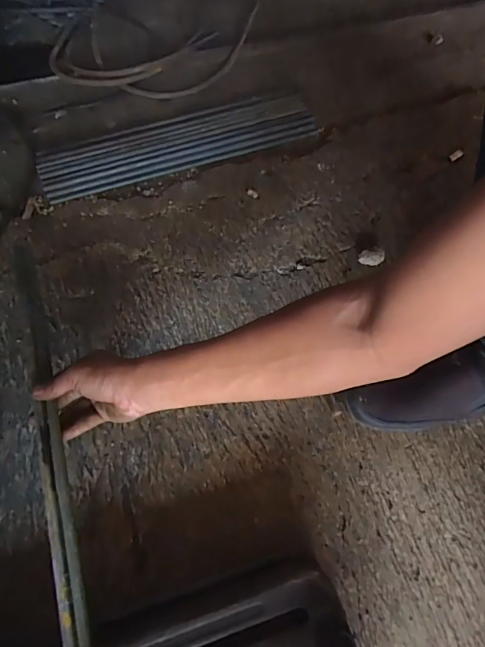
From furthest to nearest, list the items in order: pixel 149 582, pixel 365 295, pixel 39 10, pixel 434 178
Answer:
pixel 39 10 → pixel 434 178 → pixel 149 582 → pixel 365 295

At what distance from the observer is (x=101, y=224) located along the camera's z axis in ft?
2.292

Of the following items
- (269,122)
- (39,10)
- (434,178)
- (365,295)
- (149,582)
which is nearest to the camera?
(365,295)

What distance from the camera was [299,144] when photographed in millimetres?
810

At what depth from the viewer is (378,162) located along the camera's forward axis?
2.533 ft

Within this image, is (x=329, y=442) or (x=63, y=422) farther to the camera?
(x=329, y=442)

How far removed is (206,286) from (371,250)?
0.256 metres

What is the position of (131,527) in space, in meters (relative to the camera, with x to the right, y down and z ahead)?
(-0.126, 0.232, 0.485)

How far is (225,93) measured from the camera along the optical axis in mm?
906

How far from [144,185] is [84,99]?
0.277m

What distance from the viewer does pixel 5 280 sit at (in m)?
0.646

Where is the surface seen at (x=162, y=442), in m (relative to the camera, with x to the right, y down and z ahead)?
(-0.099, 0.148, 0.532)

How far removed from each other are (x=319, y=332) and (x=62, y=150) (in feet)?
2.147

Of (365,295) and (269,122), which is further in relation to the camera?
(269,122)

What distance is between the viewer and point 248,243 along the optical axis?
0.679 m

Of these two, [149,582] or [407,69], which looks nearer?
[149,582]

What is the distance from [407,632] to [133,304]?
1.690 feet

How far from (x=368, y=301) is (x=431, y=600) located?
0.351 metres

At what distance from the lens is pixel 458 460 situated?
529mm

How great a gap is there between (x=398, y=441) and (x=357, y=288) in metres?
0.274

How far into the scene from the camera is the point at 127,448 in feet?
1.737

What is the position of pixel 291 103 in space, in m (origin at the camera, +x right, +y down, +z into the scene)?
(0.096, -0.436, 0.847)

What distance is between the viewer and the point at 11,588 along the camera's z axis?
45.5 cm
